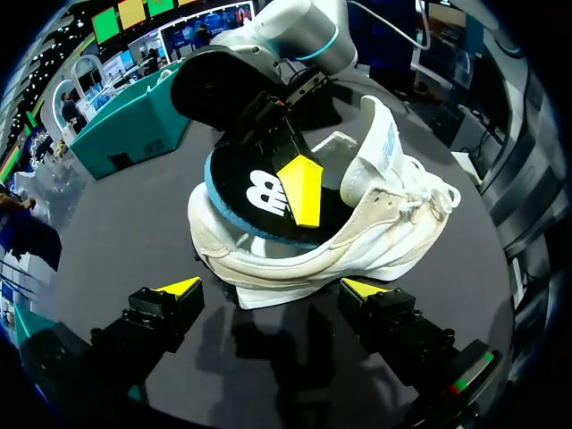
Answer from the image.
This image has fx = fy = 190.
Operator: Is point (197, 175) further away from the camera than point (319, 92)?
Robot: No
Operator: Is point (406, 298) further away from the camera than point (332, 79)?
Robot: No
Operator: Is point (157, 126) further away from the camera than point (250, 207)?
Robot: Yes
Operator: How far into the scene is point (213, 214), counting from the camera?
Robot: 10.8 centimeters
Operator: Find the distance between point (406, 298) and point (250, 207).
Robot: 8.8 centimeters
